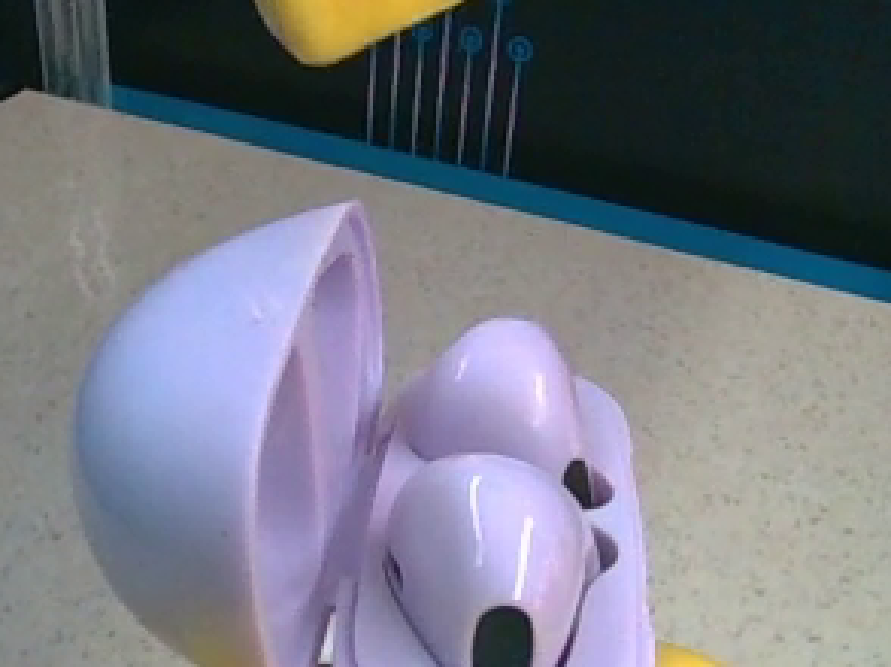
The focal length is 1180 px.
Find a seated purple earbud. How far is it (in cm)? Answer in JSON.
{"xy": [492, 547], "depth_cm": 6.9}
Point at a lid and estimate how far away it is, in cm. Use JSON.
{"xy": [228, 401], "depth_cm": 6.8}
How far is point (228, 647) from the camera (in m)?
0.067
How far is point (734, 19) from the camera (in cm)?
75.2
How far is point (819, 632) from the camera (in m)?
0.496
